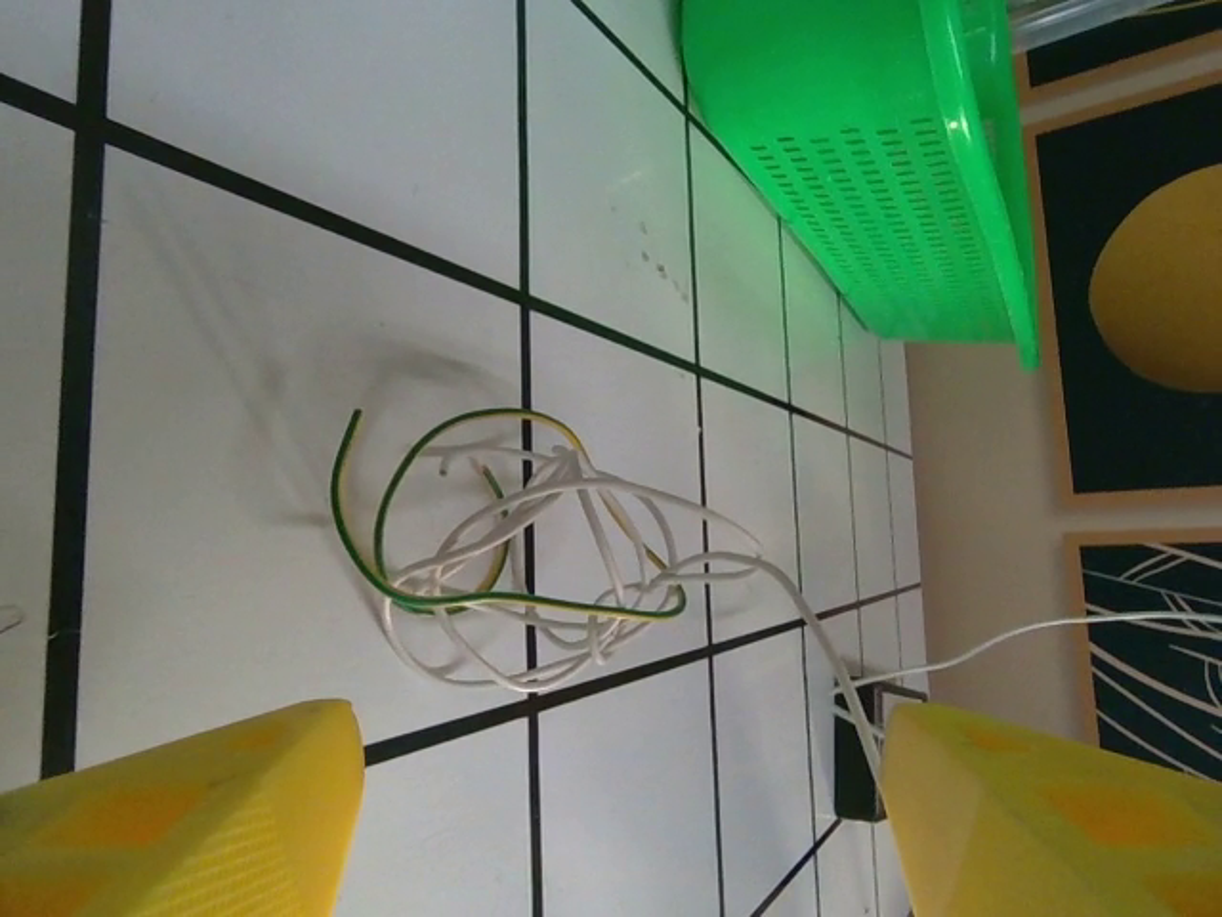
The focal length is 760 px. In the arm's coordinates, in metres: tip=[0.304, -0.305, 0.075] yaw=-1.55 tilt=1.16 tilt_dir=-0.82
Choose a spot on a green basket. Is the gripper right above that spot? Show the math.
Green basket: at (867, 115)
Spot straight below the gripper: (286, 705)
Gap right in the image ≈ 0.158 m
Gap up in the image ≈ 0.183 m
Image right, in the arm's axes = (cos(yaw), sin(yaw)) = (cos(-1.55), sin(-1.55)) = (0.021, -1.000)
Image up, in the arm's axes = (-sin(yaw), cos(yaw)) = (1.000, 0.021)
Move = gap right * image right + gap up * image up = 0.158 * (0.021, -1.000) + 0.183 * (1.000, 0.021) = (0.186, -0.154) m
Goal = tip + move = (0.304, -0.305) + (0.186, -0.154) = (0.490, -0.459) m
Distance to move = sqrt(0.186^2 + (-0.154)^2) = 0.241 m
Lined up (within 0.02 m)? 0.241 >= 0.02, so no
